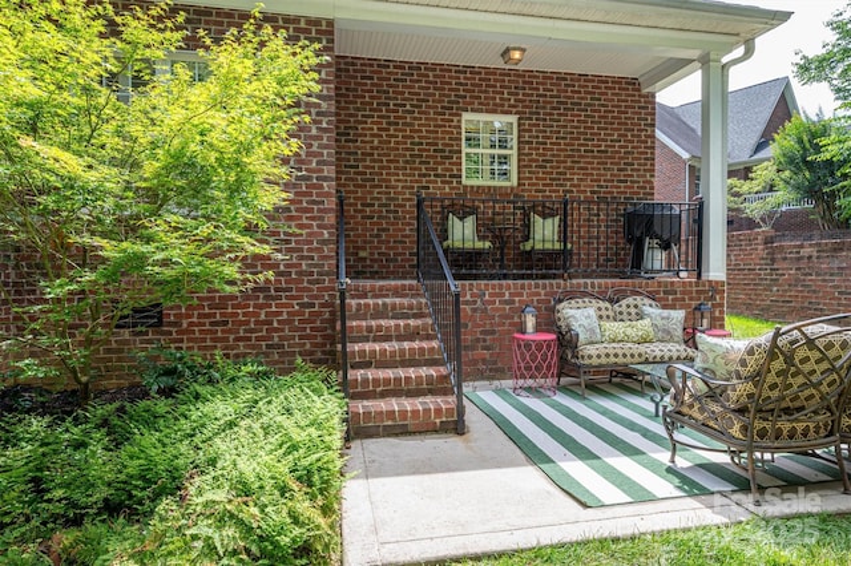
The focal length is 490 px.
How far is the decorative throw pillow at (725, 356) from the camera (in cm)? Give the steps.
Edge pixels: (695, 340), (750, 340)
Actual size ≈ 32.4 cm
Size in the image = 750 - 695 = 55 px
Distance from the camera = focal length · actual size / size in the image = 490 · 32.4 / 55 = 288.7 cm
